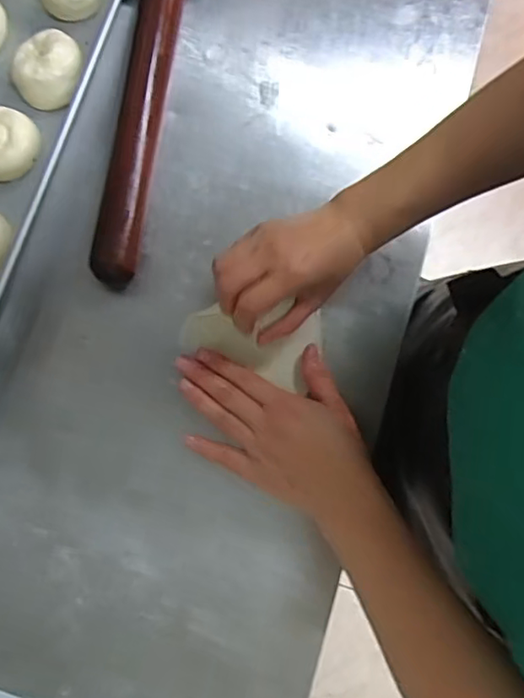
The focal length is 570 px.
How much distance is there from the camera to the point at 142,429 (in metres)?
0.48

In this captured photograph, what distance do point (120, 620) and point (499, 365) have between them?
1.128ft

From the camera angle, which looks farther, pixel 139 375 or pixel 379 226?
pixel 139 375

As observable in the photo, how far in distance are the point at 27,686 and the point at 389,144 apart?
0.54m

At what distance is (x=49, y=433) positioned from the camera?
0.47m

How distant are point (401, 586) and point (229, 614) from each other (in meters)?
0.16

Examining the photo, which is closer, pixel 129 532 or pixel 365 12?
pixel 129 532

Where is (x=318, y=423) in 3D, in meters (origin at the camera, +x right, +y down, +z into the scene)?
(0.043, 0.056, 0.457)

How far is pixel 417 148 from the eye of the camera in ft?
1.38

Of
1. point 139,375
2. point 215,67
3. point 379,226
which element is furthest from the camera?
point 215,67

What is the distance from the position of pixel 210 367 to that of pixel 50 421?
13.8 cm

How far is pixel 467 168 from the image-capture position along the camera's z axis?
0.41 metres

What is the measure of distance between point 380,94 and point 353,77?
31 mm

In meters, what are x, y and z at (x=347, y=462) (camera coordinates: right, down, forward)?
(0.062, 0.082, 0.439)

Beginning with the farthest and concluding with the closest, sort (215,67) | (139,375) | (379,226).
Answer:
(215,67), (139,375), (379,226)

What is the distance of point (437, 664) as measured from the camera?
344mm

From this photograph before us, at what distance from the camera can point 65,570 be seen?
46.3 cm

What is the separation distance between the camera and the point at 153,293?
1.619ft

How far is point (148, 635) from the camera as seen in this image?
46.3 centimetres

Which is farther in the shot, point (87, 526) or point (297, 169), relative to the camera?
point (297, 169)

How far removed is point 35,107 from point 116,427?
304mm

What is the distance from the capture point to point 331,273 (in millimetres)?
433

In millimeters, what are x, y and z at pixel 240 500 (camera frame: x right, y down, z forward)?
(-18, 120, 473)
